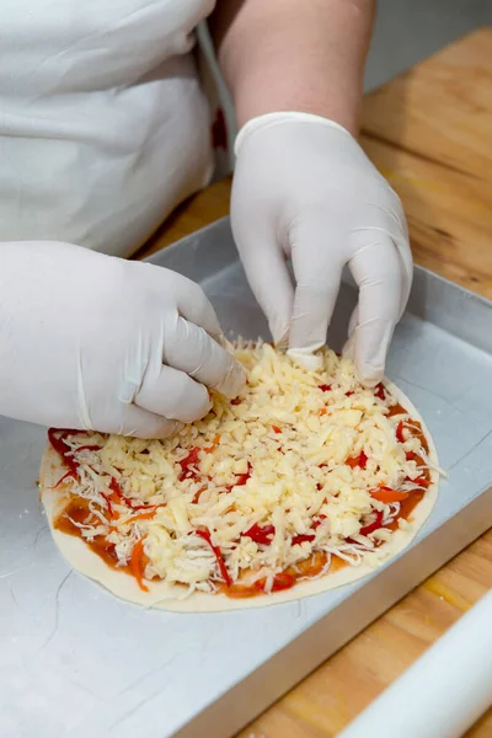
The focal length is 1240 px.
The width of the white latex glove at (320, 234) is 106 millimetres.
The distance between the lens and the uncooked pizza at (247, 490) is 726 millimetres.
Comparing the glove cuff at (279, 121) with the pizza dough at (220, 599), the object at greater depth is the glove cuff.
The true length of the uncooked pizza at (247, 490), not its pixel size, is 231 millimetres.
